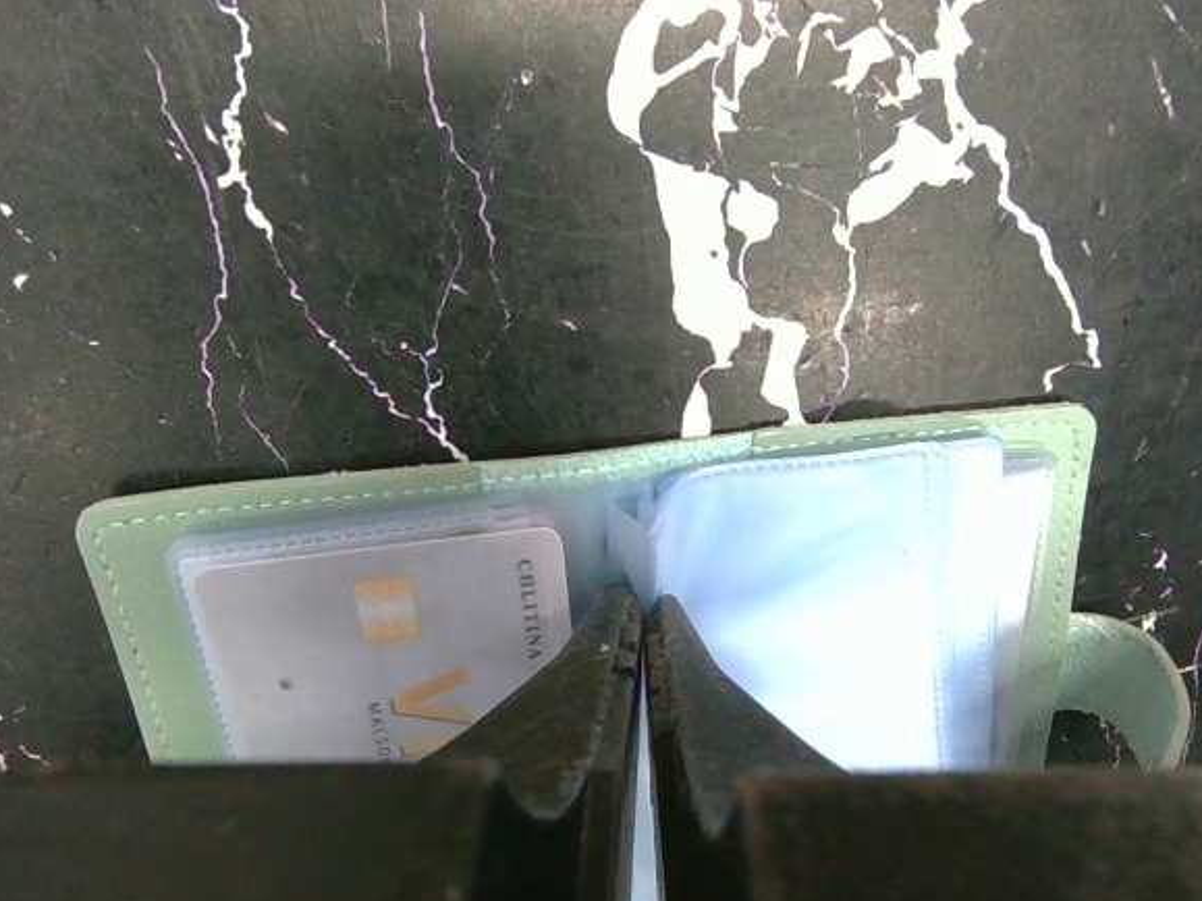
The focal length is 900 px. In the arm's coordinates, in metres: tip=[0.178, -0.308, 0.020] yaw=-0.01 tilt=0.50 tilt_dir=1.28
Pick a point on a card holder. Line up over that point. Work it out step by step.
Card holder: at (1088, 665)
Where the gripper would land: (636, 597)
Error right in the image ≈ 0.087 m
Error up in the image ≈ -0.021 m
Image right, in the arm's axes = (cos(yaw), sin(yaw)) = (cos(-0.01), sin(-0.01)) = (1.000, -0.010)
Image up, in the arm's axes = (-sin(yaw), cos(yaw)) = (0.010, 1.000)
Move = error right * image right + error up * image up = 0.087 * (1.000, -0.010) + (-0.021) * (0.010, 1.000) = (0.087, -0.022) m
New position = tip + move = (0.178, -0.308) + (0.087, -0.022) = (0.265, -0.330) m
Length of the move = sqrt(0.087^2 + (-0.022)^2) = 0.090 m
Lined up before moving (within 0.02 m)? 0.090 >= 0.02, so no
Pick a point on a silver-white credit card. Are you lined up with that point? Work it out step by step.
Silver-white credit card: at (374, 640)
Where the gripper would land: (636, 597)
Error right in the image ≈ -0.043 m
Error up in the image ≈ -0.001 m
Image right, in the arm's axes = (cos(yaw), sin(yaw)) = (cos(-0.01), sin(-0.01)) = (1.000, -0.010)
Image up, in the arm's axes = (-sin(yaw), cos(yaw)) = (0.010, 1.000)
Move = error right * image right + error up * image up = -0.043 * (1.000, -0.010) + (-0.001) * (0.010, 1.000) = (-0.043, -0.001) m
New position = tip + move = (0.178, -0.308) + (-0.043, -0.001) = (0.135, -0.309) m
Length of the move = sqrt((-0.043)^2 + (-0.001)^2) = 0.043 m
Lined up (within 0.02 m)? 0.043 >= 0.02, so no
